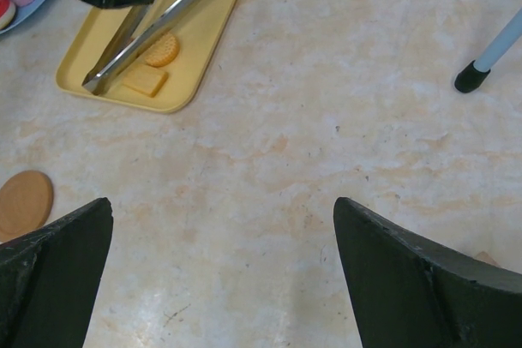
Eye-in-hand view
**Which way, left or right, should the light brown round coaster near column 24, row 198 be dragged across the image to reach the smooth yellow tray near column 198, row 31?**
Right

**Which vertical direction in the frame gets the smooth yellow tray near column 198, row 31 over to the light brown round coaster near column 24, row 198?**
Down

